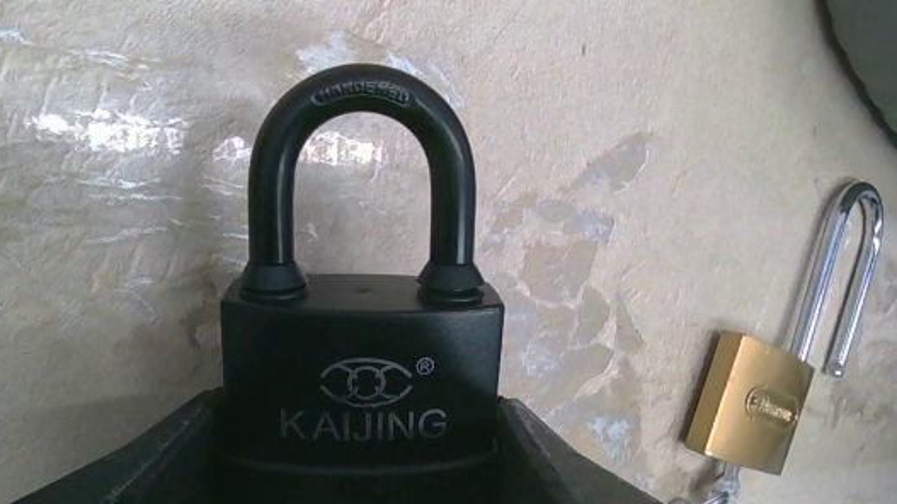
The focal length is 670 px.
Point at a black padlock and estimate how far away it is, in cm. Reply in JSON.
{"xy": [361, 377], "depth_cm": 11.7}
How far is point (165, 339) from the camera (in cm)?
14.3
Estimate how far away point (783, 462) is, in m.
0.258
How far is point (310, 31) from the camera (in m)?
0.149
